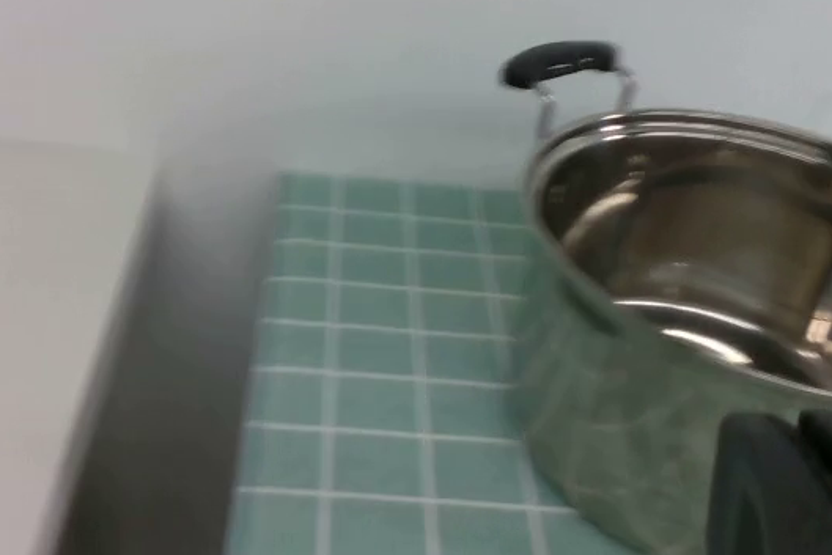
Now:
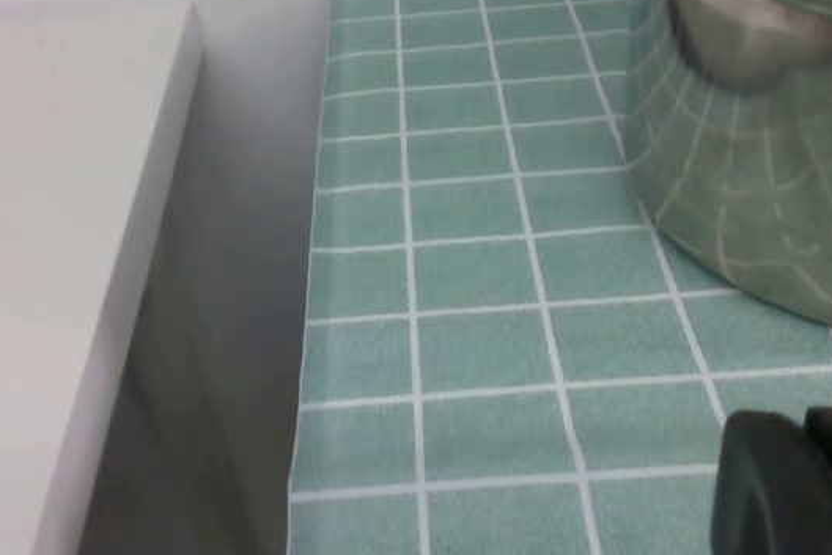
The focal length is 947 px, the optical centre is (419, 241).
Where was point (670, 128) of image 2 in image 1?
[546, 376]
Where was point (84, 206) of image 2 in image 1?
[49, 347]
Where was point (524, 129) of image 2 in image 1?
[431, 337]
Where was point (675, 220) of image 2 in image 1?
[538, 448]
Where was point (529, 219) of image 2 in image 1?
[426, 420]
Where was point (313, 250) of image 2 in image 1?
[249, 422]
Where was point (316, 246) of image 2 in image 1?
[252, 419]
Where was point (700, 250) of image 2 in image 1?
[555, 474]
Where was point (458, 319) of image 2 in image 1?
[361, 504]
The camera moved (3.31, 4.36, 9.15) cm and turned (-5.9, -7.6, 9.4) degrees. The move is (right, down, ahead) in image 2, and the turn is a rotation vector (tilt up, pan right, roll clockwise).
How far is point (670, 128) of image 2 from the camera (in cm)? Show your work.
Same point in image 1: (546, 376)
Lens distortion: small
With the camera's turn undone = (546, 376) rotated by (5.9, 7.6, -9.4) degrees = (688, 247)
Parallax in y = 247 − 128 = 119 px
Pixels from centre = 247 − 241 = 6 px
Depth = (focal length × move down − pixels from centre × move ahead) / parallax = (947 × 4.36 − 6 × 9.15) / 119 = (4128.92 − 54.9) / 119 = 4074.02 / 119 = 34.2 cm
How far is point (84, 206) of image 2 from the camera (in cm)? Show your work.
Same point in image 1: (49, 347)
Lens distortion: small
With the camera's turn undone = (49, 347) rotated by (5.9, 7.6, -9.4) degrees = (203, 293)
Parallax in x = 203 − 84 = 119 px
Pixels from centre = 203 − 419 = -216 px
Depth = (focal length × move right − pixels from centre × move ahead) / parallax = (947 × 3.31 − (-216) × 9.15) / 119 = (3134.57 − (-1976.4)) / 119 = 5110.97 / 119 = 42.9 cm
